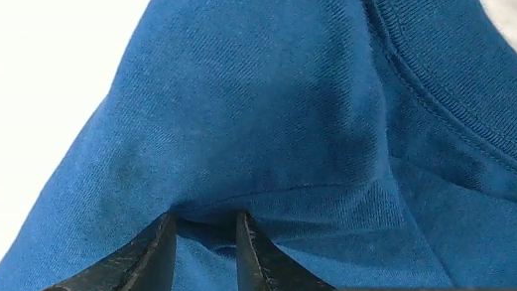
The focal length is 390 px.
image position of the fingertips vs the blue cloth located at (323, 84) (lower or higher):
lower
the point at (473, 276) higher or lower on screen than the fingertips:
lower
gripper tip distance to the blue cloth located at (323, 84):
66 millimeters
